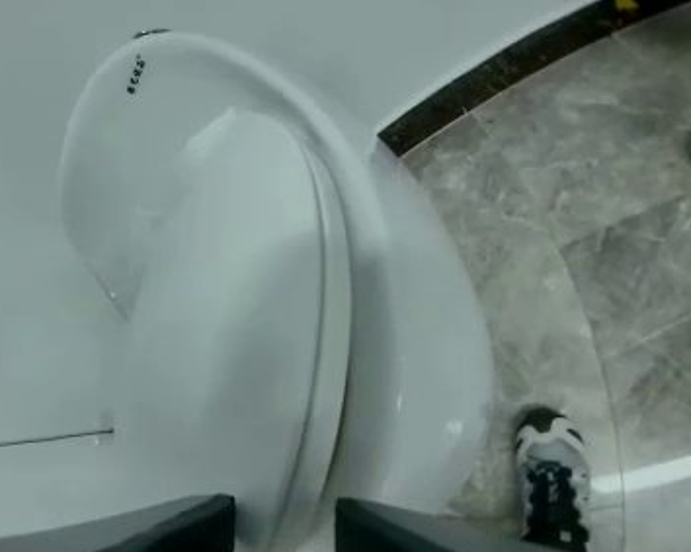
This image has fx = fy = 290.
The surface at (510, 256) appears at a camera distance of 537 millimeters.
A string stretched from the surface at (520, 209) to the surface at (49, 168) would measure 1068 millimeters.
From the viewpoint, the surface at (59, 287) is farther than the surface at (49, 168) by approximately 139 millimeters.
The range from the camera to the surface at (518, 219) is 550 millimeters.
Going straight from the surface at (32, 467) to the surface at (45, 430) covers 110 millimeters.
From where the picture was taken, the surface at (520, 209) is about 552 millimeters away.
